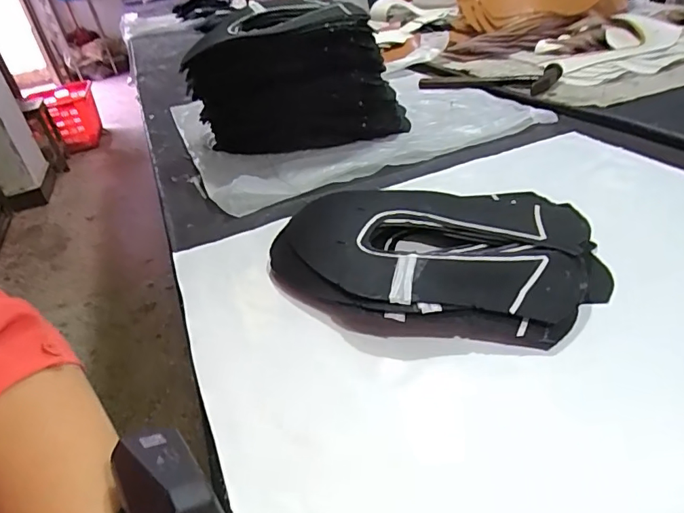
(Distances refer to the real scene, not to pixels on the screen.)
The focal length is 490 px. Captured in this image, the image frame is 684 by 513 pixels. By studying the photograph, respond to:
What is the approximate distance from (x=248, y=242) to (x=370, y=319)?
0.186 m

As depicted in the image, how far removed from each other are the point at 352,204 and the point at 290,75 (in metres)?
0.215

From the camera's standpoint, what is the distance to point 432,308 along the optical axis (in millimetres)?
345

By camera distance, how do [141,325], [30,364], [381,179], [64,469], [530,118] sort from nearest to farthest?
[64,469], [30,364], [381,179], [530,118], [141,325]

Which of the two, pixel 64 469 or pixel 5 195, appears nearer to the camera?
pixel 64 469

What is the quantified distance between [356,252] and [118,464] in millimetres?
241

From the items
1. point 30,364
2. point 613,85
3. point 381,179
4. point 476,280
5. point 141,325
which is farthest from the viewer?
point 141,325

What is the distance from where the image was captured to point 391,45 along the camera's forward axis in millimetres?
1029

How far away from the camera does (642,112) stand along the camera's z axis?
682 mm

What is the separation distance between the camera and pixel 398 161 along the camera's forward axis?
58.3cm

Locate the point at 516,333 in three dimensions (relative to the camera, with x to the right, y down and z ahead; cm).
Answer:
(11.8, 5.2, 33.3)

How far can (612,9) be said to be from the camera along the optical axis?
1078 mm

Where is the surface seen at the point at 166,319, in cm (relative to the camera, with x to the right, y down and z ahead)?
(-55.2, 19.7, 154.9)

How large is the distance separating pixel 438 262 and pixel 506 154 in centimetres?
27.0

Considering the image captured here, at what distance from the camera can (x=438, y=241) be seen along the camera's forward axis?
43.9 cm

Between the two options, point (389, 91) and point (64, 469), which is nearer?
point (64, 469)

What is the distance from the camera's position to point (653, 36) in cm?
83.4

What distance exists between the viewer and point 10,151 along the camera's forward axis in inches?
91.23

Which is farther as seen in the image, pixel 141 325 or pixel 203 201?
pixel 141 325

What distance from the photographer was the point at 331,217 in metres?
0.457

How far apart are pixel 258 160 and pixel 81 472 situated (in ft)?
1.602

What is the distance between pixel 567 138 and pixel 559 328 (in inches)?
14.54

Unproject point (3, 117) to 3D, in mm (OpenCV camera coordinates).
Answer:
(-1566, -646, 2279)
